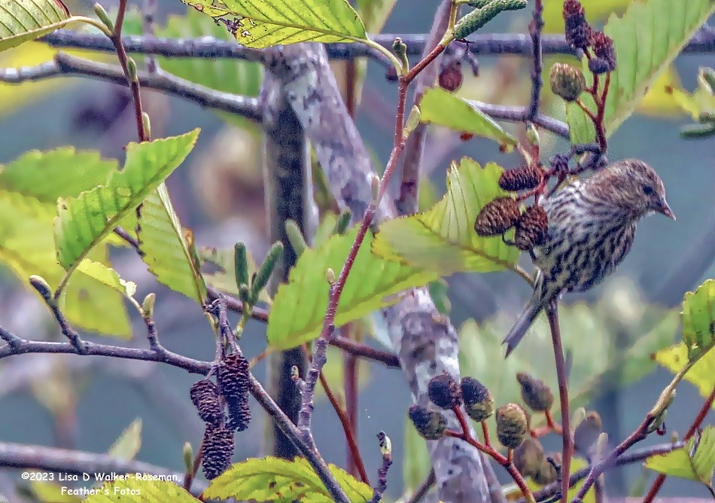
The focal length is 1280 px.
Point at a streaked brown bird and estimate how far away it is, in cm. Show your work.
Position in the image: (589, 233)
Endpoints: (503, 342), (646, 165)
Apparent size = sqrt((646 - 503)^2 + (342 - 165)^2) = 228 px
Actual size: about 14.1 cm
Distance = focal length * actual size / apparent size = 1280 * 14.1 / 228 = 79.2 cm
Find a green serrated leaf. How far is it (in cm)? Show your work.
Position in the image: (354, 298)
Endpoints: (268, 319), (433, 272)
Apparent size = sqrt((433 - 268)^2 + (319 - 272)^2) = 172 px
Actual size: about 7.9 cm
Distance = focal length * actual size / apparent size = 1280 * 7.9 / 172 = 58.8 cm
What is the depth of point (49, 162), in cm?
68.5
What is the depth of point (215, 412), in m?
0.527
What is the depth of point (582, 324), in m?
0.961
